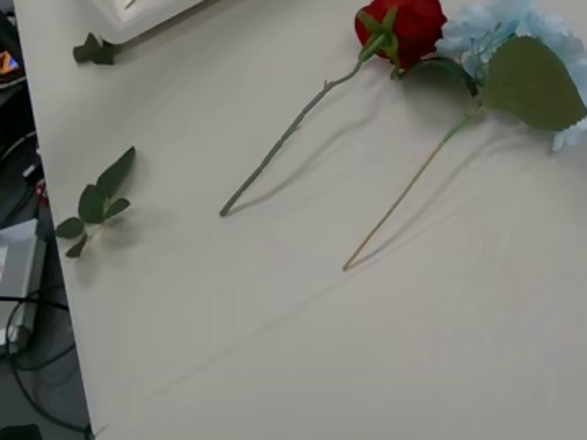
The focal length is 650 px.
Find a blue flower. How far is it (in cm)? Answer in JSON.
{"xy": [474, 35], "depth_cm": 59.2}
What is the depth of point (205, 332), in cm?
55.2
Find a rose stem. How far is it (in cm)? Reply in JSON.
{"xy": [367, 53], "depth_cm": 66.1}
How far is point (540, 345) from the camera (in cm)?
45.9
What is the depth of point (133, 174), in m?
0.705
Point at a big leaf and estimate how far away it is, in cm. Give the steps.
Position in the image: (532, 82)
Opposite edges: (490, 61), (585, 108)
Span in the image = √((585 - 490)² + (108 - 61)²) = 106 px
True span ≈ 8.8 cm
Distance = focal length × true span / span in the image = 650 × 8.8 / 106 = 54.0 cm
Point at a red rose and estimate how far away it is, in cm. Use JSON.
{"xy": [417, 23], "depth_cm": 63.4}
